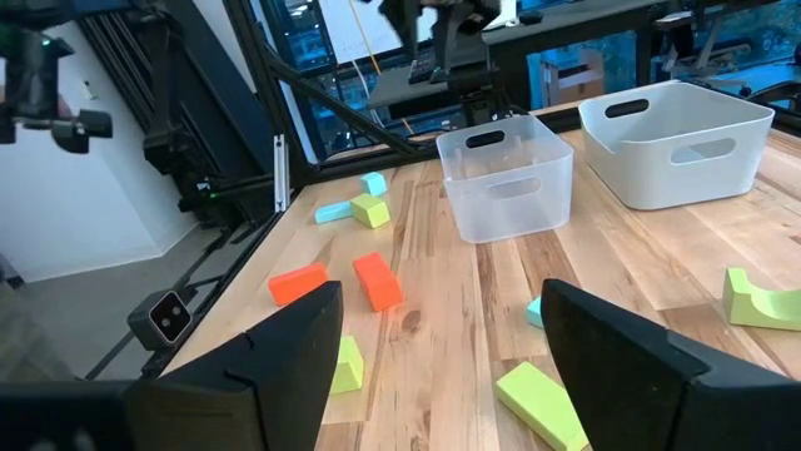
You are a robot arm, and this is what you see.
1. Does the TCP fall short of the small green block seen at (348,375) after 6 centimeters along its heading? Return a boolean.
true
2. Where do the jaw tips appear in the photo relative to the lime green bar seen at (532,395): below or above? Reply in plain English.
In the photo, the jaw tips are above the lime green bar seen at (532,395).
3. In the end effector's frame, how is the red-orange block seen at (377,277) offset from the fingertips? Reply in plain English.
The TCP reaches the red-orange block seen at (377,277) after a tool-frame translation of 4.3 centimeters left, 13.3 centimeters down and 26.3 centimeters forward.
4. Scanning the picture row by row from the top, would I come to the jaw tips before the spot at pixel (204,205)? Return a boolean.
False.
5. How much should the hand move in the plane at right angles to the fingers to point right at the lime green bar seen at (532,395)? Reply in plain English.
6.9 centimeters right and 13.8 centimeters down to line up with the lime green bar seen at (532,395).
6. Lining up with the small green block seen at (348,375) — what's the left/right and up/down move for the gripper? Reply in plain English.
5.8 centimeters left and 16.1 centimeters down should do it.
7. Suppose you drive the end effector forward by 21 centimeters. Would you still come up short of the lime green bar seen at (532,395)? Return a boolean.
false
